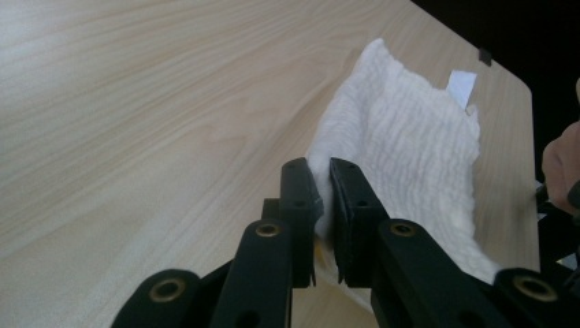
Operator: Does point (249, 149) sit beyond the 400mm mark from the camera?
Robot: No
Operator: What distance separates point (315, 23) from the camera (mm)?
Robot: 315mm
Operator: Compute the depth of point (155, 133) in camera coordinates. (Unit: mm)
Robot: 173mm
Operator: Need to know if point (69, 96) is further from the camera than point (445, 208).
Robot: No
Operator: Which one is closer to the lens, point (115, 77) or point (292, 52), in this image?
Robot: Point (115, 77)
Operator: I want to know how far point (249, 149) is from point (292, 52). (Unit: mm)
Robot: 123mm
